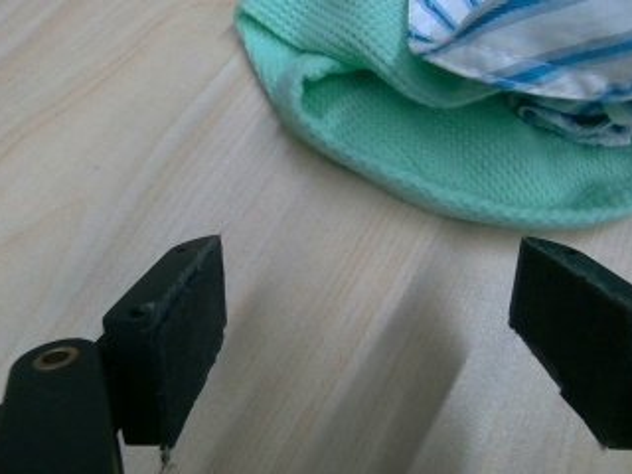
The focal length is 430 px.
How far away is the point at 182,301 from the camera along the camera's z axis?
2.95 inches

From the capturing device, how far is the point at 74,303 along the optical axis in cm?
11.8

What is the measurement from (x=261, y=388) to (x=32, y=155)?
9.8cm

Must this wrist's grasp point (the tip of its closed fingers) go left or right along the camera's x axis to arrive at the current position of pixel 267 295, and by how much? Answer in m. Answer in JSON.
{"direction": "left", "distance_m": 0.027}

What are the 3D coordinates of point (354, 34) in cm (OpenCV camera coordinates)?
(1.2, -6.2, 13.0)

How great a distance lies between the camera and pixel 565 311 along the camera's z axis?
3.09 inches

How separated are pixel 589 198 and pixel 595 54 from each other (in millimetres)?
45

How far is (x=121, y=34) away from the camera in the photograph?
0.482ft

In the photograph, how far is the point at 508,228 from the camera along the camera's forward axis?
0.430 feet

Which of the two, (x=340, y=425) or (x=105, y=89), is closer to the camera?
(x=340, y=425)

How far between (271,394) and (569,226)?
0.336 feet

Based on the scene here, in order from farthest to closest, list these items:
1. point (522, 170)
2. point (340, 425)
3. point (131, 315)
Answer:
point (522, 170), point (340, 425), point (131, 315)

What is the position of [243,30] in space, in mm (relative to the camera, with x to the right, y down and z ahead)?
(-24, -71, 147)

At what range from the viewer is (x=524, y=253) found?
0.09 metres

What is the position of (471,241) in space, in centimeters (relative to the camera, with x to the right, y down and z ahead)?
(4.7, 0.2, 12.9)

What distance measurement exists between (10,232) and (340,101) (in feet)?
0.34

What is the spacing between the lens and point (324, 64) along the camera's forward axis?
13.7 centimetres

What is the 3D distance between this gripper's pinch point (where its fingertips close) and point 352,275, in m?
0.01

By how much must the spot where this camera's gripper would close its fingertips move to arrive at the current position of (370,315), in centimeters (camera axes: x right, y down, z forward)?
(0.2, 1.5, 0.8)

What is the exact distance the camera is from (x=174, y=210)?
128mm

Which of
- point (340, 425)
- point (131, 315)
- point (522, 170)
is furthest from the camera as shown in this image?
point (522, 170)

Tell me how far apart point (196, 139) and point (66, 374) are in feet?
0.29

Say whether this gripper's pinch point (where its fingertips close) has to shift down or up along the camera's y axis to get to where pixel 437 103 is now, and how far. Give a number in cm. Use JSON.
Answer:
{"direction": "up", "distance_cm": 4.9}

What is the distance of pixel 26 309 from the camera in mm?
117

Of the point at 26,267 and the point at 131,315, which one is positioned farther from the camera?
the point at 26,267

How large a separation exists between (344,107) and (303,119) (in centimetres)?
1.7
